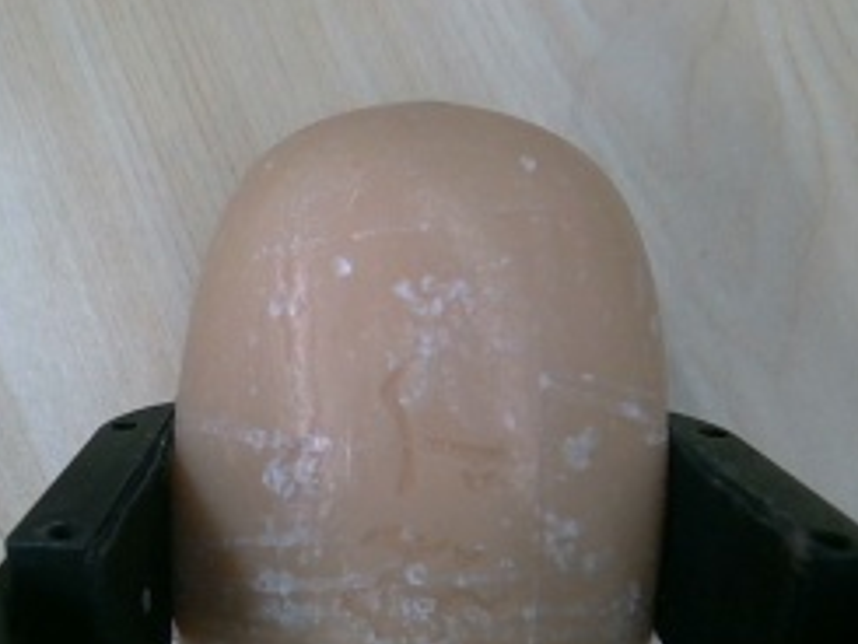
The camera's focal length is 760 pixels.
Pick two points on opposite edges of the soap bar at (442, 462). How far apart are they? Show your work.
Actual size ≈ 5.2 cm
Endpoints: (176, 462), (663, 462)
Size in the image = 663 − 176 = 487 px
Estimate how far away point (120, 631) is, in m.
0.07
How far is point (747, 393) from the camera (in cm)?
13.4
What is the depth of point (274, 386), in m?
0.07
